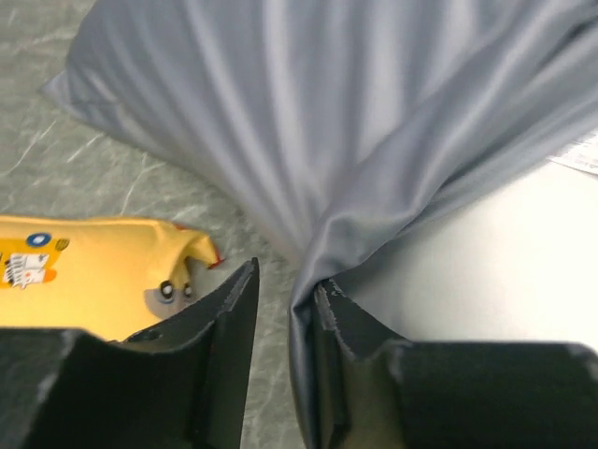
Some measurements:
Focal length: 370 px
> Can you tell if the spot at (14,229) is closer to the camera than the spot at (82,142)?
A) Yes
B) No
A
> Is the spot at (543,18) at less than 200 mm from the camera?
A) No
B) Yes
B
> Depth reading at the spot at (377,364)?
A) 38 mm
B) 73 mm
A
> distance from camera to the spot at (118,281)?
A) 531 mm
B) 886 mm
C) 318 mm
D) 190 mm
C
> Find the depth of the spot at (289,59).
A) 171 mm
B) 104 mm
A
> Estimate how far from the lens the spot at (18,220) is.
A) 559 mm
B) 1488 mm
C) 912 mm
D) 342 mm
D
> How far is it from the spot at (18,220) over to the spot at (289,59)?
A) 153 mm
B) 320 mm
B
